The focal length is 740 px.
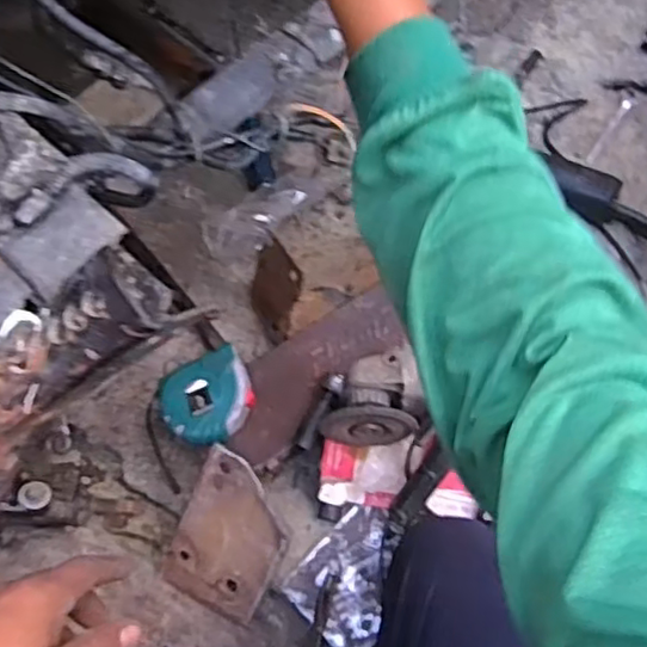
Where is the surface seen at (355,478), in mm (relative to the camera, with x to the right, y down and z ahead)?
(38, 166, 806)

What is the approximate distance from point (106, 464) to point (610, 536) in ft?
2.56

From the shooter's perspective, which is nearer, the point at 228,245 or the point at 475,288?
the point at 475,288

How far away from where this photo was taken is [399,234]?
0.37 m

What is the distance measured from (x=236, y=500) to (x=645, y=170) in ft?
2.21

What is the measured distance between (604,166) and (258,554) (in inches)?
25.67

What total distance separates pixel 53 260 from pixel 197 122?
0.728 ft

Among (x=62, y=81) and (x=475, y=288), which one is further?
(x=62, y=81)

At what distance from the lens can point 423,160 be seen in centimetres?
35.5

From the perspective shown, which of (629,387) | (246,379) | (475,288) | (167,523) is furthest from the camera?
(167,523)

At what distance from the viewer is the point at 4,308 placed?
18.54 inches

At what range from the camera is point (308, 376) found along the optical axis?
0.84 m

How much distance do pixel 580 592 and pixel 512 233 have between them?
166 mm

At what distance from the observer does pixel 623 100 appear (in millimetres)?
991

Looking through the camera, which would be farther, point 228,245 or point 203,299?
point 203,299

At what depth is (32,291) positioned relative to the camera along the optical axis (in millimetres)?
472

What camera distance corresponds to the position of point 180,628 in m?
0.87

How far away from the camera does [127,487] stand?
0.91 meters

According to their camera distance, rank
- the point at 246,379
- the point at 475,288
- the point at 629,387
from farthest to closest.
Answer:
the point at 246,379 > the point at 475,288 > the point at 629,387

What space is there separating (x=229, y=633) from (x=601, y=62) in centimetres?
89.7

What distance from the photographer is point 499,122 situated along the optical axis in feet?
1.20

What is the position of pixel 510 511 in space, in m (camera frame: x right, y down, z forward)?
(0.073, 0.074, 0.281)

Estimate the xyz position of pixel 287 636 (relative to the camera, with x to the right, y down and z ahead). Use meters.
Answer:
(-0.035, 0.346, 0.840)
